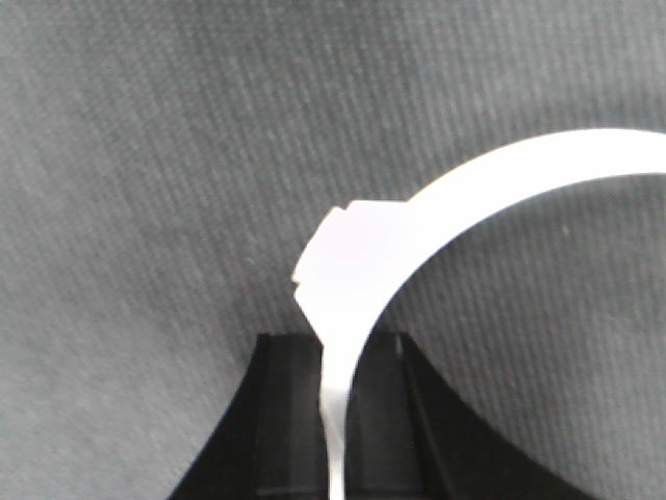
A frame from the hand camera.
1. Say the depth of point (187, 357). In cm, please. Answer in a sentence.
The distance between the lens and point (187, 357) is 12.3 cm.
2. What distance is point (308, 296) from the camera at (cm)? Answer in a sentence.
From the lens, point (308, 296) is about 10.9 cm away.
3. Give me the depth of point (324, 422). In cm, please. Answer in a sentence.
Point (324, 422) sits 10.0 cm from the camera.
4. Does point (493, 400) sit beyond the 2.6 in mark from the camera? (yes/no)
Yes
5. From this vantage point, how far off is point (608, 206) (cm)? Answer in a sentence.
Point (608, 206) appears at a camera distance of 10.6 cm.
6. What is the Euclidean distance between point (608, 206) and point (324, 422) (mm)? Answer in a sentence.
From point (608, 206) to point (324, 422) it is 72 mm.
